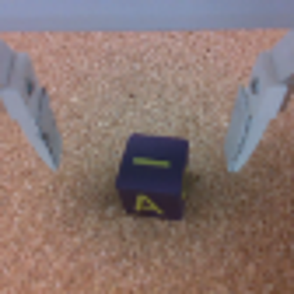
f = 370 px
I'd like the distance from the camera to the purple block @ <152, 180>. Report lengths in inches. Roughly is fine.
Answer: 7
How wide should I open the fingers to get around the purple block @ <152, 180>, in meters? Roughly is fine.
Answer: 0.03
